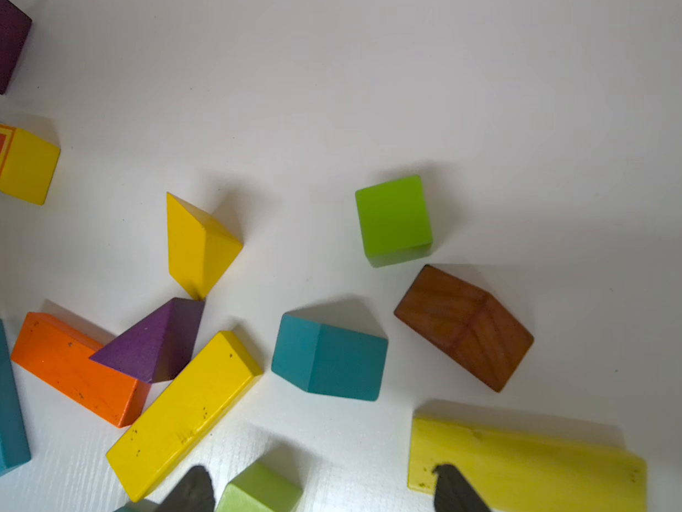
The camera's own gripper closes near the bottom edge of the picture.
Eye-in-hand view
Q1. The orange bar near (53, 350): left or right of the hand?
A1. left

Q2. If the hand keeps moving straight where it points, how far until the fingertips are level with the orange bar near (53, 350)? Use m. A rough figure will do.
A2. approx. 0.11 m

